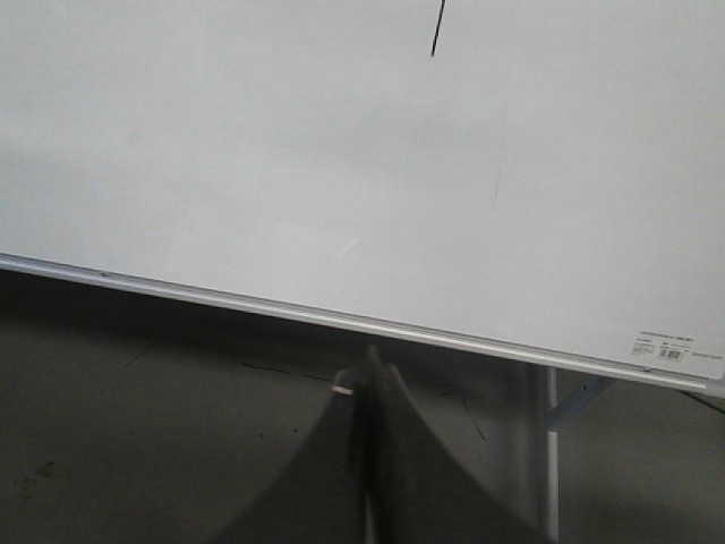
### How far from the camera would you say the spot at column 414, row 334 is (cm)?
52.7 cm

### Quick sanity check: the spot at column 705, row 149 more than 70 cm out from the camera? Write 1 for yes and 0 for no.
0

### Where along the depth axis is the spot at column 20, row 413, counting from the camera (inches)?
45.2 in

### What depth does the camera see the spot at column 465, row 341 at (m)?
0.525 m

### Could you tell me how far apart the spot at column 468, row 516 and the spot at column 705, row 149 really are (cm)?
44.8 cm

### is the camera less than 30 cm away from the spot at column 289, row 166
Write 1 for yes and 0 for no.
0

